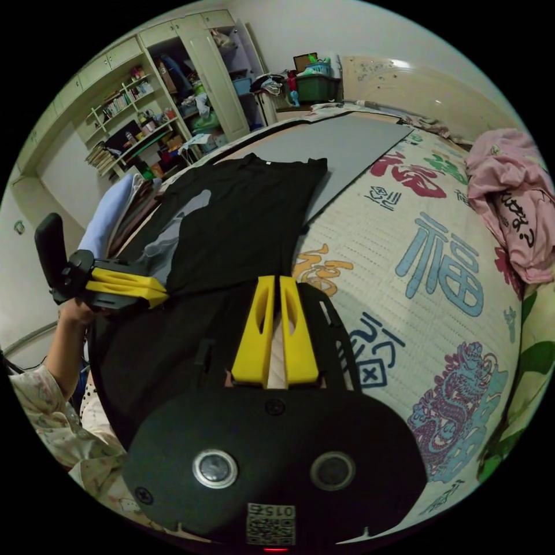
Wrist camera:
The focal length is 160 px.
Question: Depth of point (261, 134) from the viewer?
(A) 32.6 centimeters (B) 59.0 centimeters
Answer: (B) 59.0 centimeters

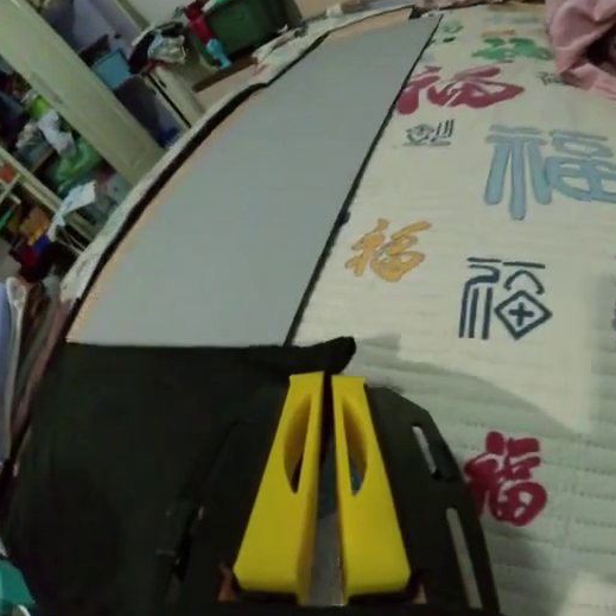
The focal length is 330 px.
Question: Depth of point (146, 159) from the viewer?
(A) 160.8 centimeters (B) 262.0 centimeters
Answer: (B) 262.0 centimeters

